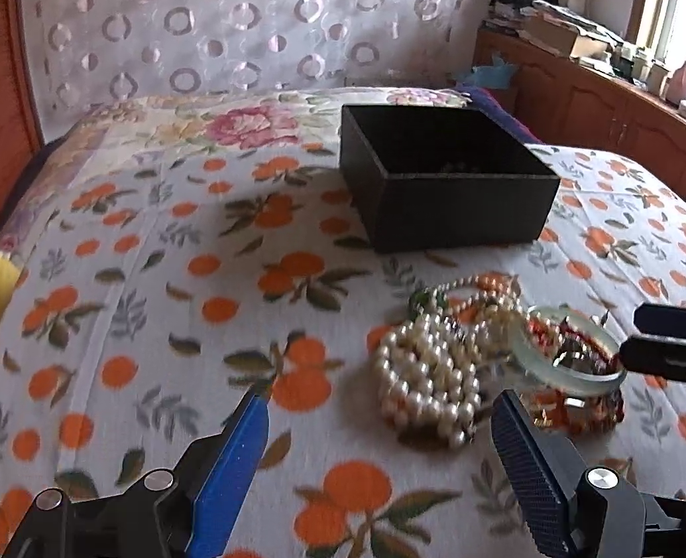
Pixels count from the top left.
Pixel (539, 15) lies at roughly 1.48 m from the camera.
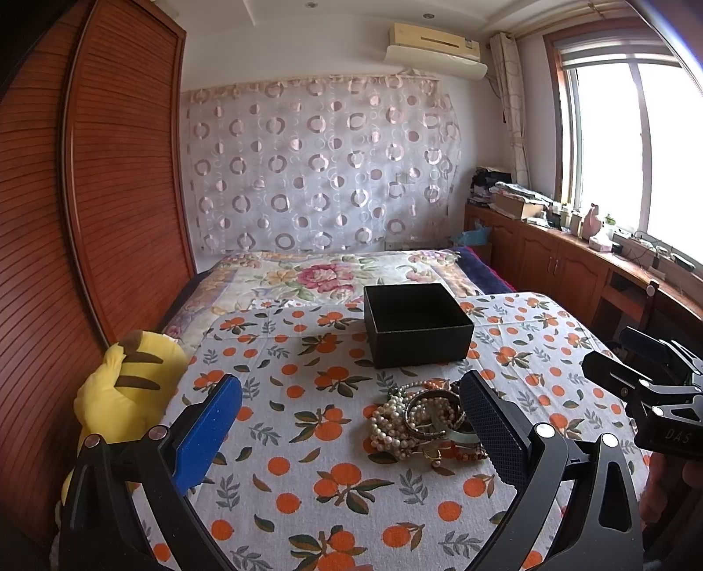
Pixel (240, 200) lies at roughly 1.95 m from the camera.
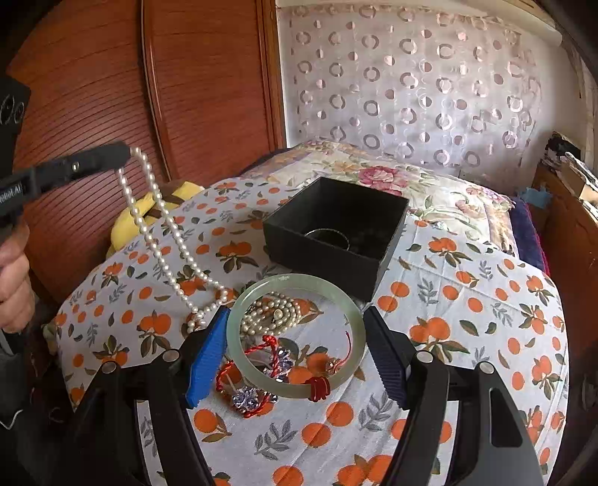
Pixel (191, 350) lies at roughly 0.08 m from the camera.
